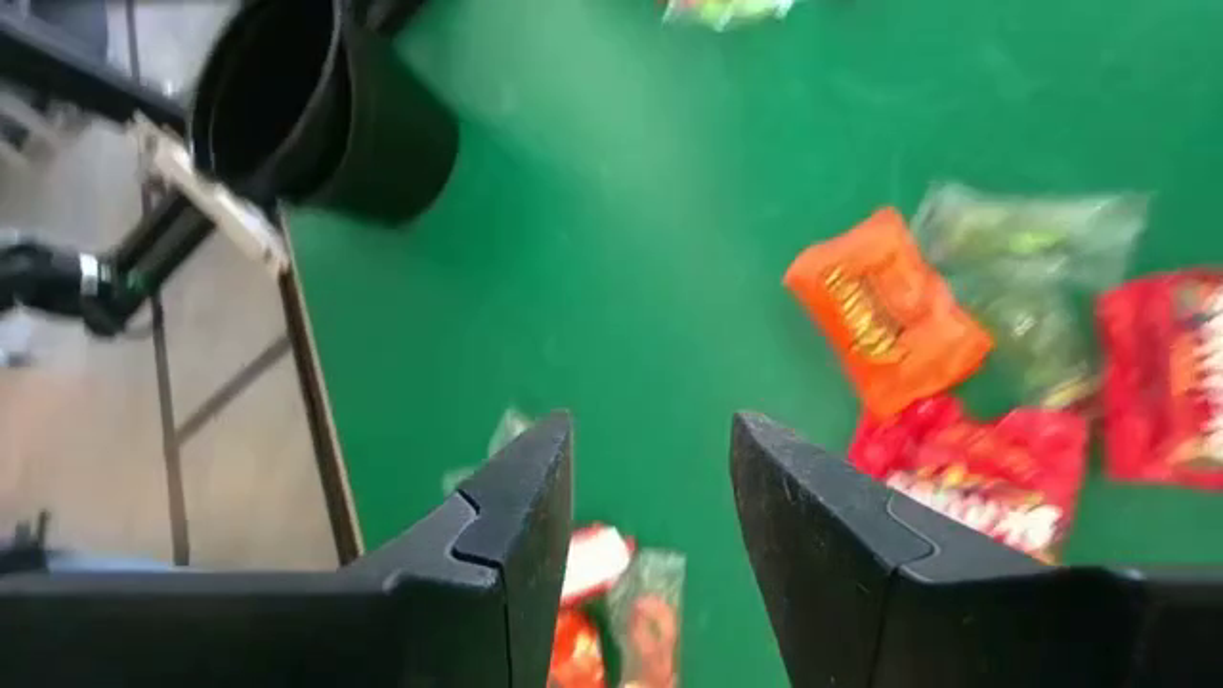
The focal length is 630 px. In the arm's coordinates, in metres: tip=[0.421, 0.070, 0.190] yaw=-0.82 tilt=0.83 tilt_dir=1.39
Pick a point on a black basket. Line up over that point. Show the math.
Black basket: at (314, 106)
Spot straight below the gripper: (875, 484)
Gap right in the image ≈ -0.242 m
Gap up in the image ≈ 0.200 m
Image right, in the arm's axes = (cos(yaw), sin(yaw)) = (cos(-0.82), sin(-0.82)) = (0.682, -0.731)
Image up, in the arm's axes = (-sin(yaw), cos(yaw)) = (0.731, 0.682)
Move = gap right × image right + gap up × image up = -0.242 × (0.682, -0.731) + 0.200 × (0.731, 0.682) = (-0.019, 0.313) m
Goal = tip + move = (0.421, 0.070) + (-0.019, 0.313) = (0.402, 0.383) m
Length of the move = √((-0.019)² + 0.313²) = 0.314 m
Lined up to begin with (within 0.02 m)? 0.314 ≥ 0.02, so no
